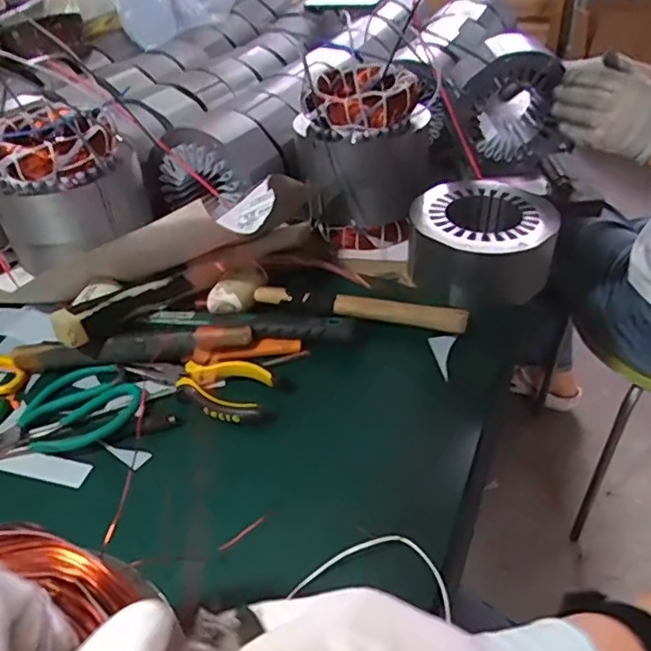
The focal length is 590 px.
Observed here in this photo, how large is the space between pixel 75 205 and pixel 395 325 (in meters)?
0.356

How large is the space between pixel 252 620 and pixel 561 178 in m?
0.733

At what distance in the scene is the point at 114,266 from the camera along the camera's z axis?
1.952 ft

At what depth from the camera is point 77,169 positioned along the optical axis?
60.6cm

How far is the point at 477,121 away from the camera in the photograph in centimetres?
77.9

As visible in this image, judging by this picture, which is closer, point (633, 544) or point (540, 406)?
point (633, 544)

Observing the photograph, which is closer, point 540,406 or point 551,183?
point 551,183

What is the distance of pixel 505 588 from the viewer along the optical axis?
3.616 feet

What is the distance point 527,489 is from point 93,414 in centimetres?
107.8

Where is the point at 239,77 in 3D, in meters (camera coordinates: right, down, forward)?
(-0.136, -0.393, 0.936)

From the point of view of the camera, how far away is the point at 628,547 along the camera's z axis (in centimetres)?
124.3

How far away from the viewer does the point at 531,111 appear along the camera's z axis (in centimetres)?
82.1

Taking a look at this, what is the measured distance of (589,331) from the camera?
1.061 m

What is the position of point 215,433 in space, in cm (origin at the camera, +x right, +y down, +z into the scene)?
(-9.3, 9.2, 50.4)

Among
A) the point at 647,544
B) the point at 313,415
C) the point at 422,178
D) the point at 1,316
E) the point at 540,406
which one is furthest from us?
the point at 540,406

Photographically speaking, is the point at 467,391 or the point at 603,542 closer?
the point at 467,391

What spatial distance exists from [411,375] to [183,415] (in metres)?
0.211

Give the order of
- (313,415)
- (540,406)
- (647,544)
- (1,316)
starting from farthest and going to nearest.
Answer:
(540,406) > (647,544) > (1,316) > (313,415)

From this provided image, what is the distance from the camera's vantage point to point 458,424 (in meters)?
0.523

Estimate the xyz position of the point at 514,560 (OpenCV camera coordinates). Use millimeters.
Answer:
(372, 463, 1164)

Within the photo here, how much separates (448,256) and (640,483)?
3.424ft

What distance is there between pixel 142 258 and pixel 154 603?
431mm

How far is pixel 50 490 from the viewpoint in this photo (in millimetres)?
480
